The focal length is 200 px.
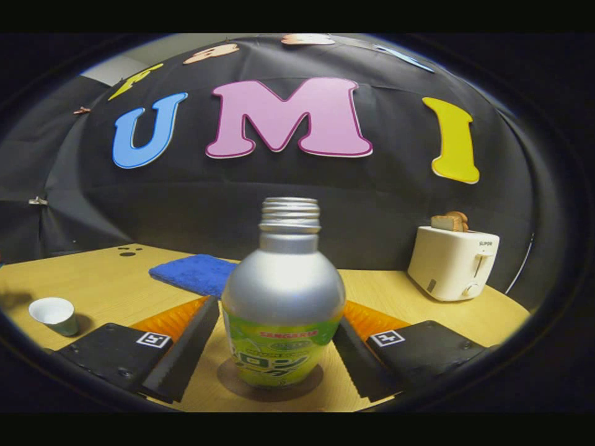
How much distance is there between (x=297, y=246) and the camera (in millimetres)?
91

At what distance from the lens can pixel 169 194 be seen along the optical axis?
0.452 m

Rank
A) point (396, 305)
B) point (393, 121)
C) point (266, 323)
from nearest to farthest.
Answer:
1. point (266, 323)
2. point (396, 305)
3. point (393, 121)

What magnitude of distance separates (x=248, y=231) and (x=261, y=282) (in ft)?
1.311

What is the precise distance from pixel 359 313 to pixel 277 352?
0.200 ft

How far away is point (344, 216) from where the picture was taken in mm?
441

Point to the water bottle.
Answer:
(282, 303)

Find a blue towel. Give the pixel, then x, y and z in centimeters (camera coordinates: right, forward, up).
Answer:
(193, 273), at (-20.2, 33.6, -11.3)

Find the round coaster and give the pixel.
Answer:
(269, 395)

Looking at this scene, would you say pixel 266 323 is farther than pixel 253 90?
No

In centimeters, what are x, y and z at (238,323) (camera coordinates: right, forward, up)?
(-2.6, 8.0, -5.5)

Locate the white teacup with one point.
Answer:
(54, 314)

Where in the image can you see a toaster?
[452, 262]

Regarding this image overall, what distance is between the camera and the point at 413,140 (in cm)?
37.6

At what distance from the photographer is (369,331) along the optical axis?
88mm

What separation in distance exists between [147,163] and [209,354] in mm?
550

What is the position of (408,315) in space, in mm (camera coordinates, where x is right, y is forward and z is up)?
(191, 254, -167)

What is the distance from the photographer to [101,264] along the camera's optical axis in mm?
312

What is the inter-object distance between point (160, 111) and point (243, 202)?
415mm

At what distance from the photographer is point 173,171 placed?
43.6cm

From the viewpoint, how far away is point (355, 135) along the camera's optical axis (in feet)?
1.277

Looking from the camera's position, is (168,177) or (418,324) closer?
(418,324)

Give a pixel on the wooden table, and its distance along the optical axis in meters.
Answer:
(118, 288), 0.235 meters
